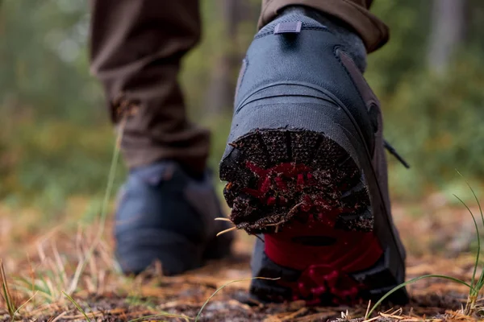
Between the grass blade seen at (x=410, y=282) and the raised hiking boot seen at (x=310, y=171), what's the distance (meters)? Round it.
roughly 0.10 m

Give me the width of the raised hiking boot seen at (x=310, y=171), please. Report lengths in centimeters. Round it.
roughly 10 cm

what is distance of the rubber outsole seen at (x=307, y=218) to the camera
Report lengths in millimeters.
roughly 494 mm

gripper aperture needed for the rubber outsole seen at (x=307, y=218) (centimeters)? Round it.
roughly 10 cm

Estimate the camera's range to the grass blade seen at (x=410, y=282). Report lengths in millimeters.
roughly 496 mm

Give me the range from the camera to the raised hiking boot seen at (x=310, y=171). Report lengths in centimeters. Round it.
roughly 47 cm

